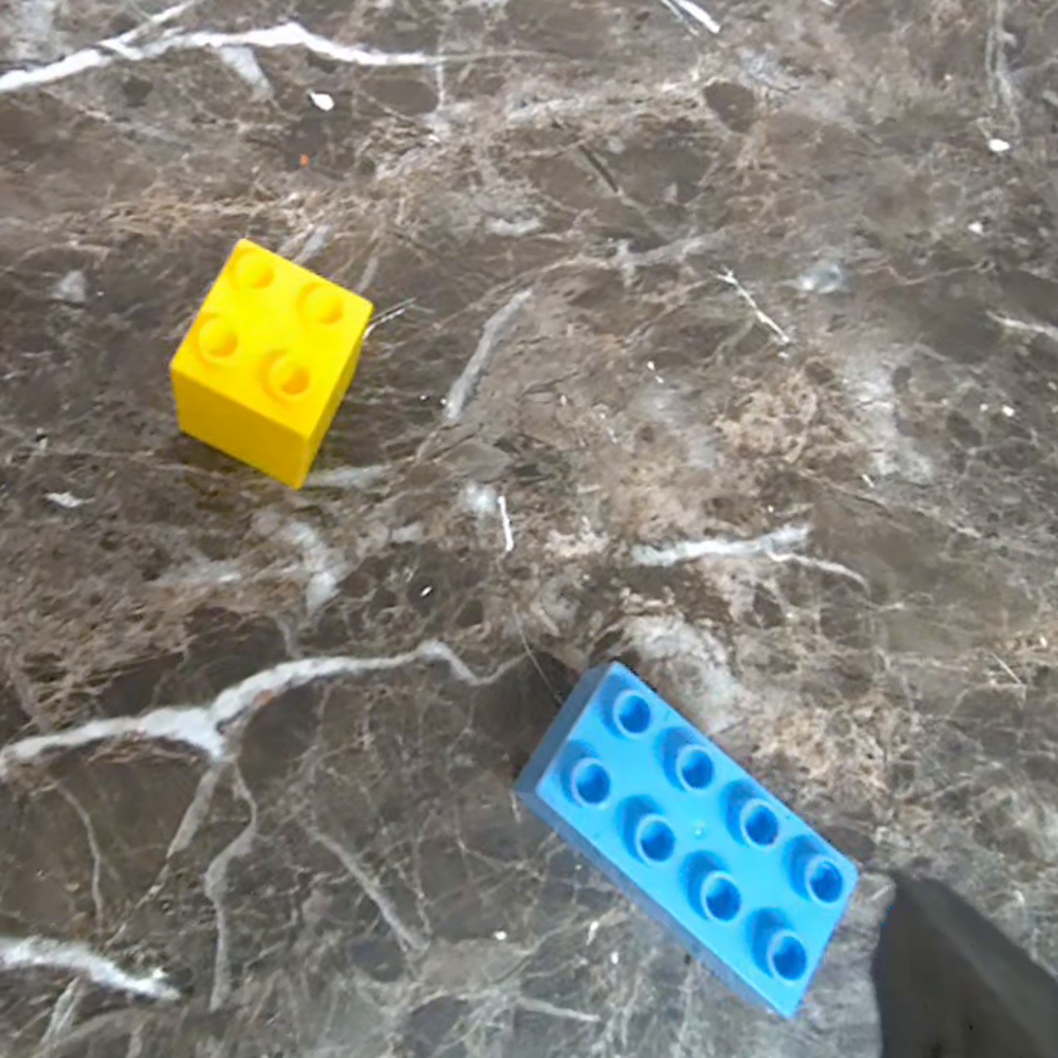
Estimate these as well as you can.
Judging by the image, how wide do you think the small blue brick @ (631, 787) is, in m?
About 0.034 meters, judging by the image.
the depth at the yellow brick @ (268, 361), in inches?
7.7 inches.
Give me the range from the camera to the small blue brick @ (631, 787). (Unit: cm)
Looks like 19.7 centimeters.
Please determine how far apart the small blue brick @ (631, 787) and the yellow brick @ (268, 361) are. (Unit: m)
Around 0.110 meters.
